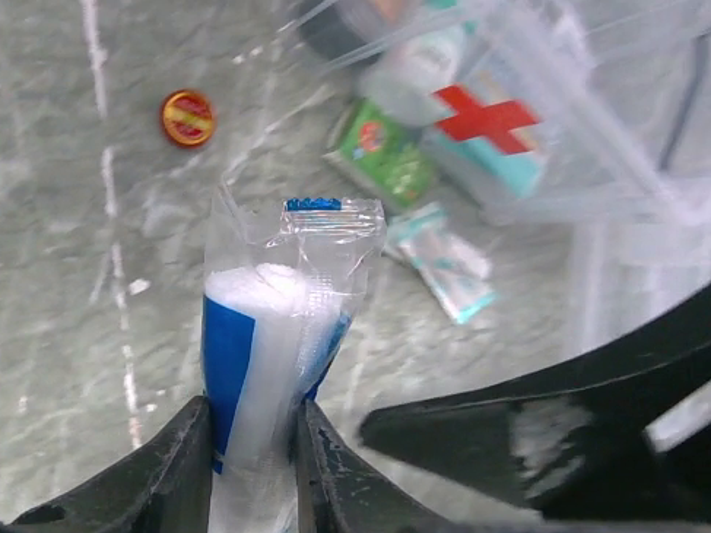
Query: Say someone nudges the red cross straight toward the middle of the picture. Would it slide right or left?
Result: Left.
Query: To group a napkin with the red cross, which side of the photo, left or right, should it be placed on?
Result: Right.
